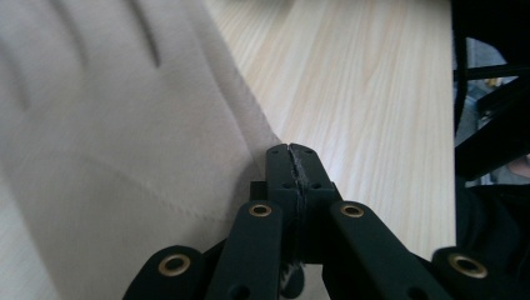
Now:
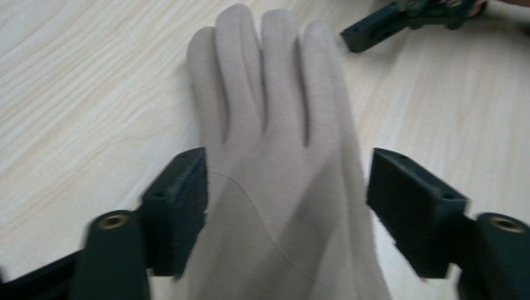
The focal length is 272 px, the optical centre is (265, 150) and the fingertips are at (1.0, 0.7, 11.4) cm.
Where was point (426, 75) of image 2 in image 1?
[328, 26]
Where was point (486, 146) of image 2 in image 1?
[393, 108]
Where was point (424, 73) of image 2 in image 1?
[325, 24]
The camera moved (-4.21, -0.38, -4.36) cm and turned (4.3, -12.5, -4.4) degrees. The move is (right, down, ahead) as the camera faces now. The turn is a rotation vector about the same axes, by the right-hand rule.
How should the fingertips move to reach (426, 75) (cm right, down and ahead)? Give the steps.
Same point in image 1: (328, 26)
Lens distortion: small
Without the rotation = (328, 26) rotated by (-4.3, 12.5, 4.4) degrees = (401, 49)
Parallax in y = 49 − 75 = -26 px
Pixels from centre = 49 − 150 = -101 px
Depth = (focal length × move down − pixels from centre × move ahead) ÷ parallax = (272 × (-0.38) − (-101) × (-4.36)) ÷ (-26) = (-103.36 − 440.36) ÷ (-26) = -543.72 ÷ (-26) = 20.9 cm
Right of the camera = (x − centre x) × depth ÷ focal length = (426 − 265) × 20.9 ÷ 272 = 12.4 cm
Down from the camera = (y − centre y) × depth ÷ focal length = (75 − 150) × 20.9 ÷ 272 = -5.8 cm
Offset = (right, down, depth) − fingertips = (12.4, -5.8, 20.9) − (1.0, 0.7, 11.4) = (11.4, -6.5, 9.5) cm
Would the fingertips close on that exact spot? no
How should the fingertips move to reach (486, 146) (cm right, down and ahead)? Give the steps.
Same point in image 1: (393, 108)
Lens distortion: small, but there's too little parallax to triangulate reliably
Depth ≈ 18.8 cm
Right of the camera ≈ 15.5 cm
Down from the camera ≈ -0.2 cm
Offset = (right, down, depth) − fingertips = (15.5, -0.2, 18.8) − (1.0, 0.7, 11.4) = (14.5, -0.9, 7.4) cm
Would the fingertips close on that exact spot? no
